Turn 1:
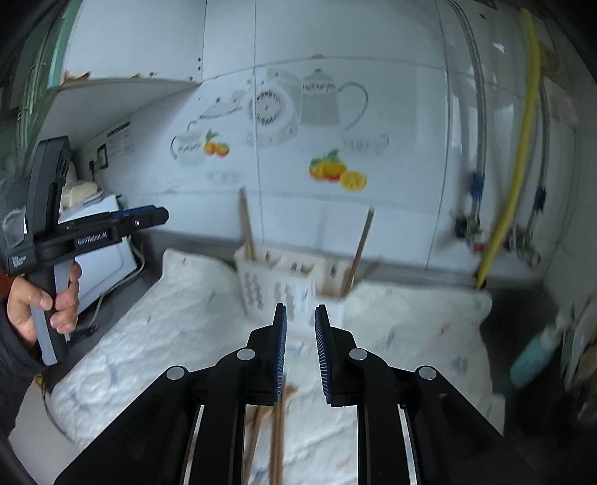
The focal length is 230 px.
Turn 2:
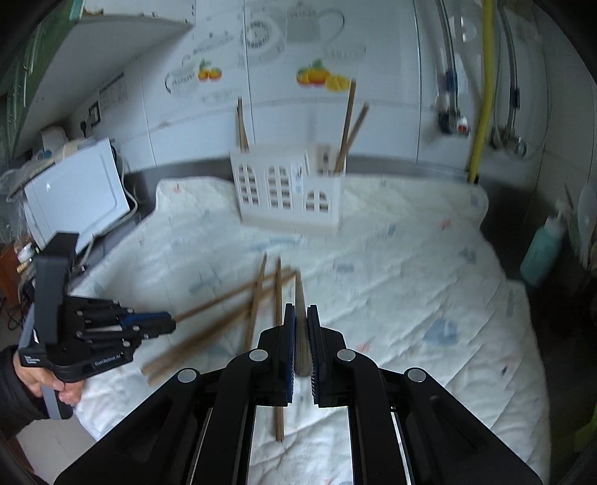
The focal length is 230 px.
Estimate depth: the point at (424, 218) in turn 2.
About 39.6 centimetres
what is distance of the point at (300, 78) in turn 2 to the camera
About 33.9 centimetres
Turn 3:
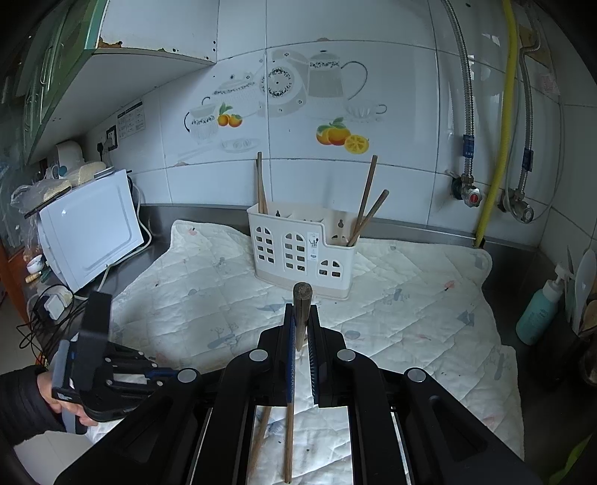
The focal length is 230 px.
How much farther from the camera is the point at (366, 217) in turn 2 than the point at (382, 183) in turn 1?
7.5 centimetres
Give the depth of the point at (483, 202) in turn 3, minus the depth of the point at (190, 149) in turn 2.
-14.6 centimetres
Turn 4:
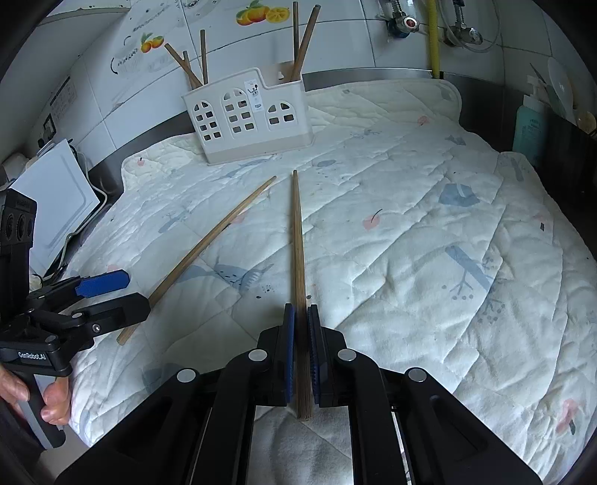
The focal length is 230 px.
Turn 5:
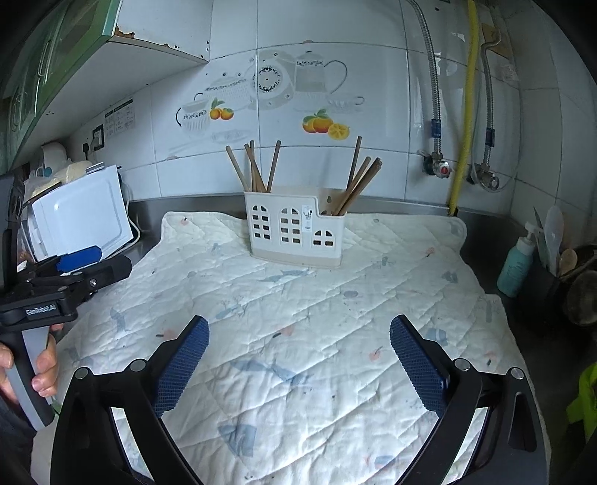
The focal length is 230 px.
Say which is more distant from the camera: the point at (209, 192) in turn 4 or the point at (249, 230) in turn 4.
The point at (209, 192) in turn 4
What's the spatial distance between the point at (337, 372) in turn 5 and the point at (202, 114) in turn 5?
About 59.6 centimetres
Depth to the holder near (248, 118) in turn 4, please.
About 29.7 centimetres
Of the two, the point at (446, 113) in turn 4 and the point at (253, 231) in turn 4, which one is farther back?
The point at (446, 113) in turn 4
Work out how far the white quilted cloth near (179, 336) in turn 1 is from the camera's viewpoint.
About 38.8 centimetres
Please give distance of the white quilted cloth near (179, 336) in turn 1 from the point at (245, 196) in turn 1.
About 30.9 centimetres
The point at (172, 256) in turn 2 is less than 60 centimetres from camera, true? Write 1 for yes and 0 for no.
1
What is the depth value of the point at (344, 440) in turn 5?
About 16.7 centimetres
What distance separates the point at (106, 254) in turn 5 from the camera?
About 48.4 centimetres
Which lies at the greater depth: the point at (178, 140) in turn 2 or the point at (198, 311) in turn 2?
The point at (178, 140) in turn 2
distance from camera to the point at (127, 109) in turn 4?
About 36.1 centimetres
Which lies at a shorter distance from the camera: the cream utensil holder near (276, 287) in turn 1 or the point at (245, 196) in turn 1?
The cream utensil holder near (276, 287) in turn 1
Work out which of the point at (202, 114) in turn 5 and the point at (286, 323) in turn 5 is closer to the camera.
The point at (286, 323) in turn 5
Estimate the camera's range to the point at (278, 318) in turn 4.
About 13.1 centimetres
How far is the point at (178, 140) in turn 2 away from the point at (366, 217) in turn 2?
About 48.7 centimetres
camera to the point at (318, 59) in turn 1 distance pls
About 27.4 centimetres
